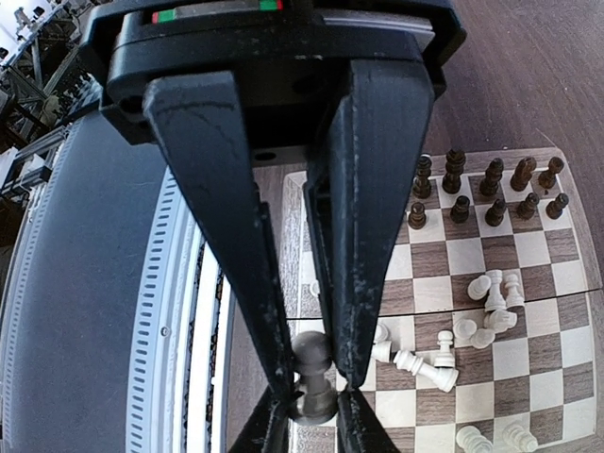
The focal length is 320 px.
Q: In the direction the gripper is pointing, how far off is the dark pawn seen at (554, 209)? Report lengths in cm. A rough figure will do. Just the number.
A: 14
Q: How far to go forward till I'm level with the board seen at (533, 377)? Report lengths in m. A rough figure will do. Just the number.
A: 0.06
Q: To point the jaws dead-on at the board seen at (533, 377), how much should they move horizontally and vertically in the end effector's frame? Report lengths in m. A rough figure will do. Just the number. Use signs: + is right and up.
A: [0.17, -0.09]
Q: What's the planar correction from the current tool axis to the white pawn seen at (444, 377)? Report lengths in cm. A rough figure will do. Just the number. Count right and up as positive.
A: [9, -9]
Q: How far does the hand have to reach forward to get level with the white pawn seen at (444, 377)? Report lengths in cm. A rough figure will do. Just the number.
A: 7
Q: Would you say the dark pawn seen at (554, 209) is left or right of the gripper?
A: right
